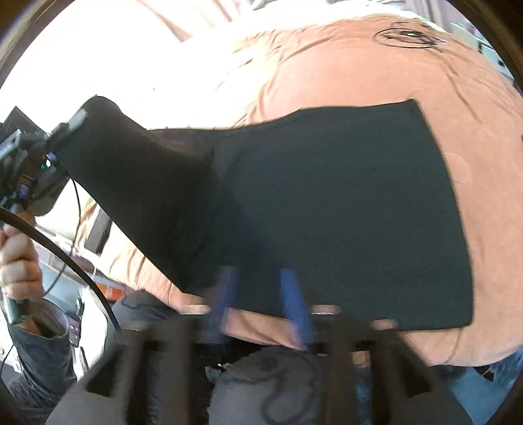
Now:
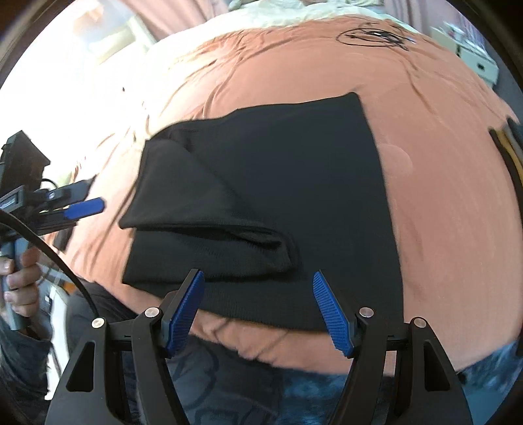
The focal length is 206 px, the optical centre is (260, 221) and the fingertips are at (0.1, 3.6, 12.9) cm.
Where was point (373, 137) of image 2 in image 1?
[437, 146]
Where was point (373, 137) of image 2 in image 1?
[438, 146]
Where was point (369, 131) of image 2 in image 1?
[434, 140]
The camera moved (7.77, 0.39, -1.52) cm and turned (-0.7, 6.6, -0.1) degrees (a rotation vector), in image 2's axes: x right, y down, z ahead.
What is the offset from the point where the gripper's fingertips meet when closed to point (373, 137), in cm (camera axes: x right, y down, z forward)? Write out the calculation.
Same point in image 1: (437, 146)
Lens distortion: too large to triangulate
Depth by eye: about 24.6 cm
Right of the camera: about 16.1 cm
Down from the camera: about -12.0 cm
From the fingertips = (right, down, depth) - fingertips = (16.1, -12.0, 24.6) - (0.1, 3.6, 12.9) = (16.0, -15.6, 11.7) cm
Between the fingers? no
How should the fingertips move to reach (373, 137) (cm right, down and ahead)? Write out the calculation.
Same point in image 1: (438, 146)
Lens distortion: too large to triangulate
Depth by eye: about 24.6 cm
Right of the camera: about 16.2 cm
Down from the camera: about -12.0 cm
From the fingertips = (right, down, depth) - fingertips = (16.2, -12.0, 24.6) - (0.1, 3.6, 12.9) = (16.1, -15.6, 11.7) cm
Between the fingers? no
